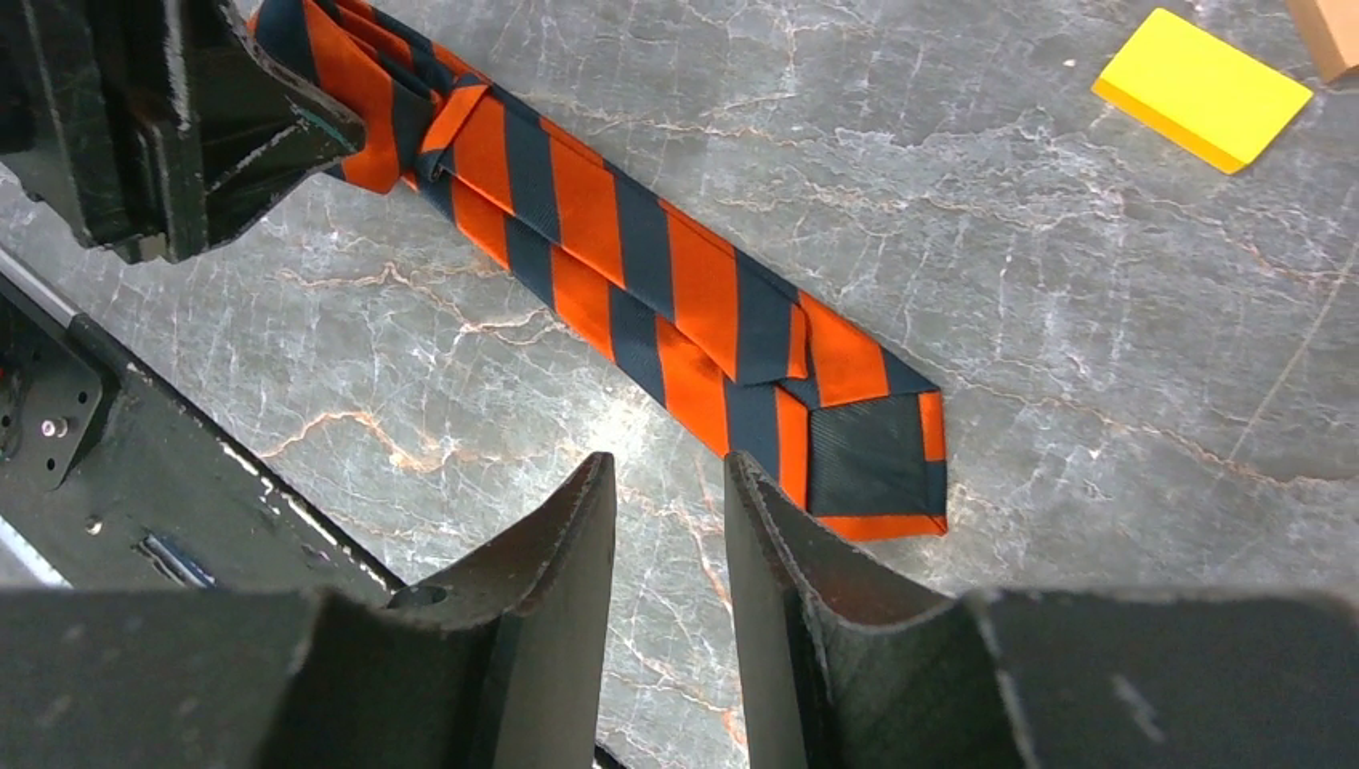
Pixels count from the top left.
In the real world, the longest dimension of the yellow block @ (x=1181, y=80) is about 49 millimeters.
